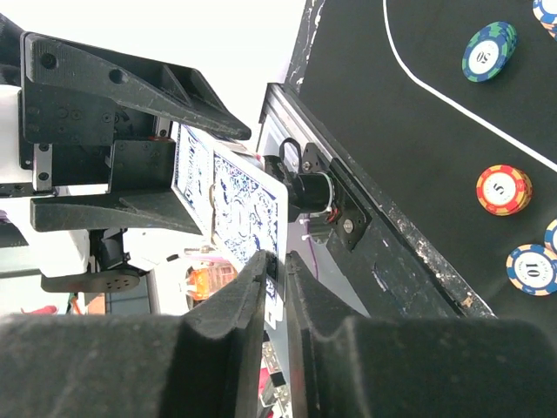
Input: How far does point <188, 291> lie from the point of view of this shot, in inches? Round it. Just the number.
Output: 35
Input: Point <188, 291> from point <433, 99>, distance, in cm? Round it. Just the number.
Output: 74
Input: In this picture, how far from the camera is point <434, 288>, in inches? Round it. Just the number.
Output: 15
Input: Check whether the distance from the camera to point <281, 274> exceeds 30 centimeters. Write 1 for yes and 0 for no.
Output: 0
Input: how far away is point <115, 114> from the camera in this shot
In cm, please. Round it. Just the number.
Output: 23
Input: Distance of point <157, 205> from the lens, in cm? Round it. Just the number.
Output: 24
